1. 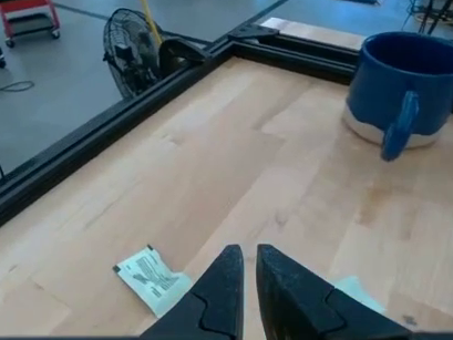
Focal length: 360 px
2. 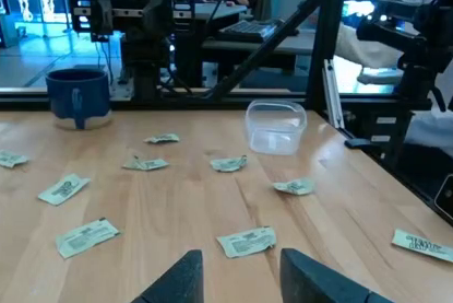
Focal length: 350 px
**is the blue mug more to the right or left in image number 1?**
right

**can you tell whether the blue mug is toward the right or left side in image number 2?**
left

